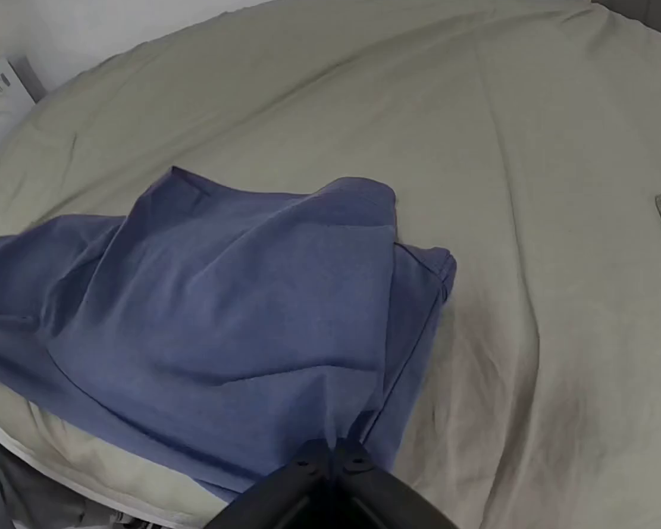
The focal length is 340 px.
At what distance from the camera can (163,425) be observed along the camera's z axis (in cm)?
14.9

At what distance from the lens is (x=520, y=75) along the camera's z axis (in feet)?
0.96

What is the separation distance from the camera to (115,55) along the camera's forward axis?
0.94 meters

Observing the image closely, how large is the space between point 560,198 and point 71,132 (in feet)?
2.33

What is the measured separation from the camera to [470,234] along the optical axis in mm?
189

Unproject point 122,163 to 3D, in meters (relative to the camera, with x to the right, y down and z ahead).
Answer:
(-0.231, -0.118, 0.325)

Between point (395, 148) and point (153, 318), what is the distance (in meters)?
0.20

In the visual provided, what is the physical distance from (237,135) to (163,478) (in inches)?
11.06

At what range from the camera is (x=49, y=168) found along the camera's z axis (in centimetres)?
39.9

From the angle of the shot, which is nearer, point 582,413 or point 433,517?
point 433,517

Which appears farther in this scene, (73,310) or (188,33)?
(188,33)

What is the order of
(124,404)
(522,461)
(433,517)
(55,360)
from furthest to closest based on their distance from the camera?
(55,360), (124,404), (522,461), (433,517)

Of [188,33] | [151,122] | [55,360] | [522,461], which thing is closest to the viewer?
[522,461]

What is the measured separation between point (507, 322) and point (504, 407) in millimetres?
43

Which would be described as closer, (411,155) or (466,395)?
(466,395)

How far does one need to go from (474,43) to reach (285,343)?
0.42m

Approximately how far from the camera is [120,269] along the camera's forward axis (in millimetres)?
213

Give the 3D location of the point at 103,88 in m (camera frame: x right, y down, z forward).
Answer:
(-0.515, -0.418, 0.602)

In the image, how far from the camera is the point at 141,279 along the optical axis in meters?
0.20

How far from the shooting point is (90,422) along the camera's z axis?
0.522 ft

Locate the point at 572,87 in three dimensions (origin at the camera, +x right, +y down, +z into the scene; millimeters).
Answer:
(253, -197, 270)

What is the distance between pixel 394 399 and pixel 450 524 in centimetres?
7.7

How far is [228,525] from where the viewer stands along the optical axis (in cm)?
5.7
